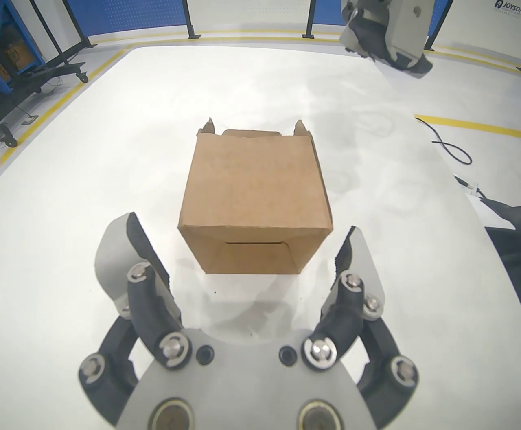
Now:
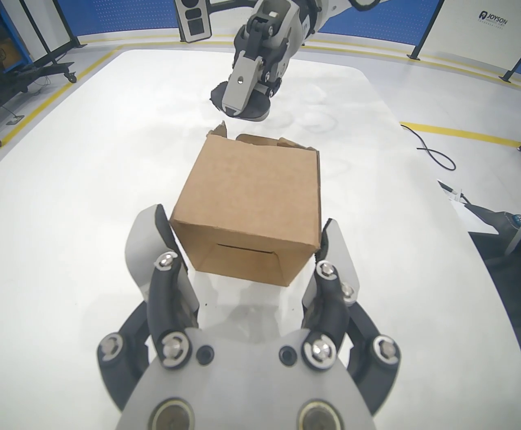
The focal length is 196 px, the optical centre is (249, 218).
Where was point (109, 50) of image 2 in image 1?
[119, 49]
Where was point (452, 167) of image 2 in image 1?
[468, 161]
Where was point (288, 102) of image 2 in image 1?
[294, 94]
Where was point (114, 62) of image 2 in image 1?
[124, 60]
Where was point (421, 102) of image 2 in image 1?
[435, 94]
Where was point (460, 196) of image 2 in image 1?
[476, 190]
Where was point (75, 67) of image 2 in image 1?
[87, 67]
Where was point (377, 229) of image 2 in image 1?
[389, 224]
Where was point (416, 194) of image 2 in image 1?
[430, 188]
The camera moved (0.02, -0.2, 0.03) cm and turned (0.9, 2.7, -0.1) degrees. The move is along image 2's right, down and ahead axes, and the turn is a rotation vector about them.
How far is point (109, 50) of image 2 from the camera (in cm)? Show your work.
Match in image 1: (119, 49)
Lens distortion: too large to triangulate
Depth by eye ≈ 225.9 cm
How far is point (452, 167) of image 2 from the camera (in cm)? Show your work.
Match in image 1: (468, 161)
Lens distortion: too large to triangulate
Depth by eye ≈ 114.9 cm
